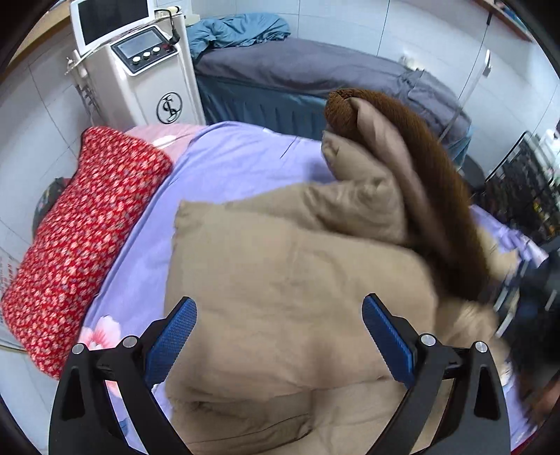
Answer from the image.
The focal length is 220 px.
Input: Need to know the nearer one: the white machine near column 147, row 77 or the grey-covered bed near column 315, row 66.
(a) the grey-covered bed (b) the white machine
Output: b
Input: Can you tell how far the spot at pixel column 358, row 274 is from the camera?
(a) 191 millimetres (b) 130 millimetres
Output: a
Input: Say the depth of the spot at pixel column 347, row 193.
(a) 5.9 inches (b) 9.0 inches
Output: b
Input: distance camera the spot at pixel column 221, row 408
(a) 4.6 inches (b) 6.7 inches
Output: b
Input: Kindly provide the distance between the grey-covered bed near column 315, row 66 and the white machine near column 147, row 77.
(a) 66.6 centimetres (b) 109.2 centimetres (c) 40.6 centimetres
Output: a
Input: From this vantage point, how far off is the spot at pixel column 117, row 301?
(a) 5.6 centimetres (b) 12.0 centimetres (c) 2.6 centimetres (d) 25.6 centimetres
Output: d
